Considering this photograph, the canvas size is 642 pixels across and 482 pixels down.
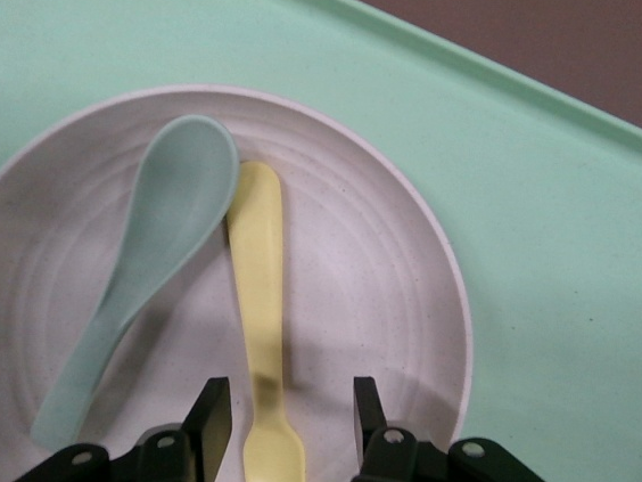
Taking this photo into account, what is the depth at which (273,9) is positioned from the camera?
18.2 cm

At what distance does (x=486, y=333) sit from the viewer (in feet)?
0.626

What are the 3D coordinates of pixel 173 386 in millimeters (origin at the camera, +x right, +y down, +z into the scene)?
(-62, 61, 183)

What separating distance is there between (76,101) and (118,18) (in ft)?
0.127

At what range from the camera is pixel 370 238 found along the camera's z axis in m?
0.184

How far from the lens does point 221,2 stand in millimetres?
181

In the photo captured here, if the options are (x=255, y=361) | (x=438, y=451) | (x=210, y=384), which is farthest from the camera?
(x=255, y=361)

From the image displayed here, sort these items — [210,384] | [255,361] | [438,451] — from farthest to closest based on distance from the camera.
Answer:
1. [255,361]
2. [210,384]
3. [438,451]

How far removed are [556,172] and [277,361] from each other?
0.467 ft

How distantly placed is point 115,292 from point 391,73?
0.459 feet

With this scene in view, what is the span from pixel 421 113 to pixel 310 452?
0.498 ft

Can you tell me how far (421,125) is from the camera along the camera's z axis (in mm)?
185

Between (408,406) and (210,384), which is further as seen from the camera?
(408,406)

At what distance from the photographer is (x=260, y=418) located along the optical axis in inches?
7.01

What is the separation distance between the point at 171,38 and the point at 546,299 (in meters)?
0.194

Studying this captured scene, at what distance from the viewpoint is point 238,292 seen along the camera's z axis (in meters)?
0.177

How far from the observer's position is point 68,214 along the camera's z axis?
17.3 centimetres

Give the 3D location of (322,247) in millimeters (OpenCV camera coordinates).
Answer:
(1, 3, 184)

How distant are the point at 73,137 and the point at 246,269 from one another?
0.079 m

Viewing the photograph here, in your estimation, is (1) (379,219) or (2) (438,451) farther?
(1) (379,219)

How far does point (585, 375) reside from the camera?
192 millimetres

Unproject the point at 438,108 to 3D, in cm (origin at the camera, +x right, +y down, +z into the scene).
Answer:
(5.0, -5.6, 18.5)

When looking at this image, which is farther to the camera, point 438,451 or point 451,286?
point 451,286
